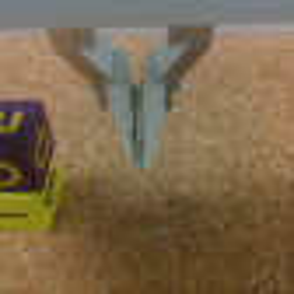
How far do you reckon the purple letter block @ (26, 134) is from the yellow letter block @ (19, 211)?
The distance from the purple letter block @ (26, 134) to the yellow letter block @ (19, 211) is 52 mm.
